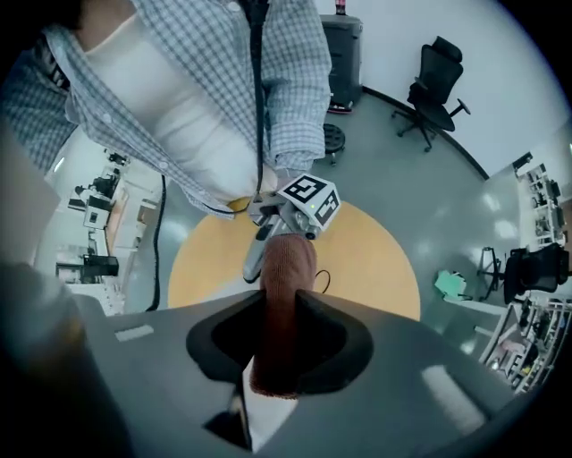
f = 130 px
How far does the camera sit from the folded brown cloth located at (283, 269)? roughly 0.104m
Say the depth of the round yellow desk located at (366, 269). roughly 0.357m
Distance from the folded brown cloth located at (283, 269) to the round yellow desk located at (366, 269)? roughly 0.370m
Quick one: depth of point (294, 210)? roughly 0.221m
